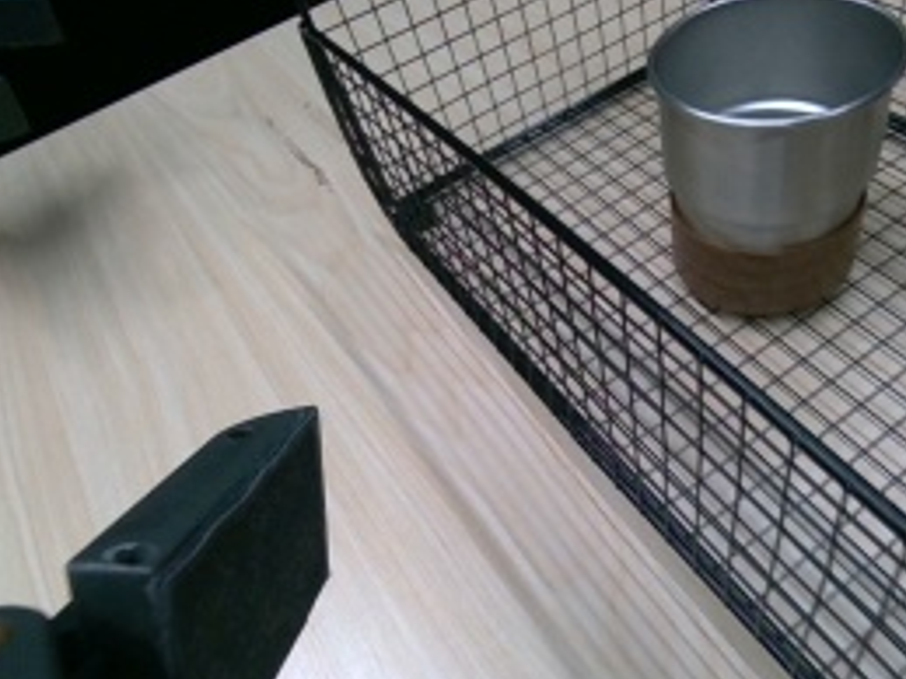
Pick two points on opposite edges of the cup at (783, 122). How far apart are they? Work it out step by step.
True size ≈ 6.6 cm
Edges: (662, 122), (886, 122)
Size in the image = 886 - 662 = 224 px
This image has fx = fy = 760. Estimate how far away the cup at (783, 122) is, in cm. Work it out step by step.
Depth = focal length * true size / size in the image = 760 * 6.6 / 224 = 22.4 cm
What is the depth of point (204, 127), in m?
0.460
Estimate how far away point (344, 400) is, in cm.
30.5
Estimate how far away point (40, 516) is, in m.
0.296
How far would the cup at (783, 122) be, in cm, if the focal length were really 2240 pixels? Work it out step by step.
Depth = focal length * true size / size in the image = 2240 * 6.6 / 224 = 66.0 cm
